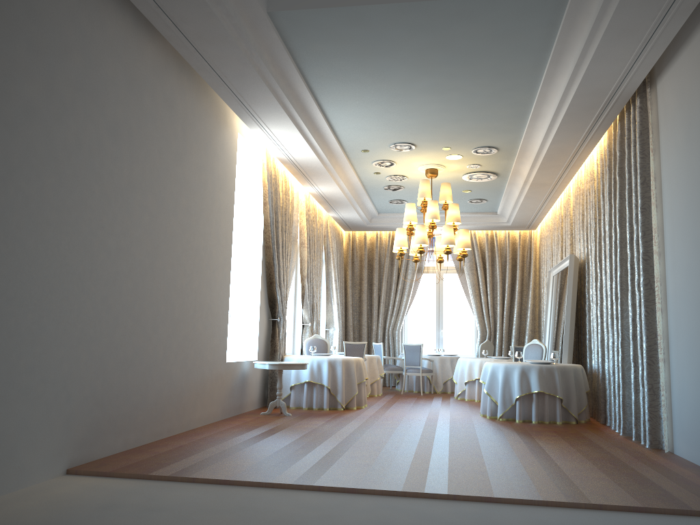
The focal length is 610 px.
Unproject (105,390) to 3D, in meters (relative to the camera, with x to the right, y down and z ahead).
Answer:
(-2.19, 1.15, 5.44)

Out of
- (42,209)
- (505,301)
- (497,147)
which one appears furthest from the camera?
(505,301)

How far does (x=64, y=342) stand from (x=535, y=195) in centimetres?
946

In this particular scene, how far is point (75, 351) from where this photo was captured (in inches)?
197

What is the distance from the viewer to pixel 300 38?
655 centimetres

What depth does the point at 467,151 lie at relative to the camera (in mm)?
10192

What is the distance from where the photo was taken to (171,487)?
15.0ft

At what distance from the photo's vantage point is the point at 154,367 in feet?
20.8

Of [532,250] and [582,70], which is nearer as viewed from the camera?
[582,70]

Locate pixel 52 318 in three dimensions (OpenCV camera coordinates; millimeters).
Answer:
(-2315, 439, 4714)

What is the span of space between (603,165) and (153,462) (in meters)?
7.42

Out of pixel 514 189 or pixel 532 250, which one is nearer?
pixel 514 189

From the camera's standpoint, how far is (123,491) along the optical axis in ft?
14.4

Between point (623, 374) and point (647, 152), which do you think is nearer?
point (647, 152)

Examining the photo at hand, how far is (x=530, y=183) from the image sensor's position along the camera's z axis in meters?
11.1

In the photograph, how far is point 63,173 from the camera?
484 cm

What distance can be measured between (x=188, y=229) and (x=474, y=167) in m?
5.91

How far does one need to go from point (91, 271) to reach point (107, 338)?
2.15 feet

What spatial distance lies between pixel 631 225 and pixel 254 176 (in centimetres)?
579

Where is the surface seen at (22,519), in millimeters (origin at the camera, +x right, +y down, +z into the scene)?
(-1978, 1552, 3666)

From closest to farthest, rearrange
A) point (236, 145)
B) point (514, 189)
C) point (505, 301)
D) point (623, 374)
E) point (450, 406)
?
point (623, 374) → point (236, 145) → point (450, 406) → point (514, 189) → point (505, 301)

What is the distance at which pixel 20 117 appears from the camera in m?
4.36

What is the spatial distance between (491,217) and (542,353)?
17.2ft
